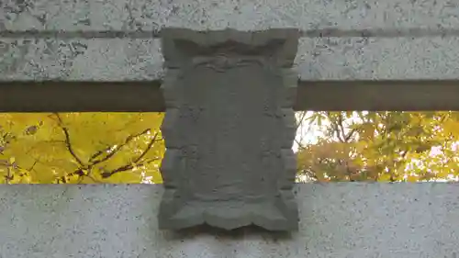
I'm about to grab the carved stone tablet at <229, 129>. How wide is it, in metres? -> 0.42 metres.
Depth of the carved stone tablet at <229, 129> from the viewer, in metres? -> 2.67 metres.
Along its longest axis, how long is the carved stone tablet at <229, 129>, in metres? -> 0.63 metres.
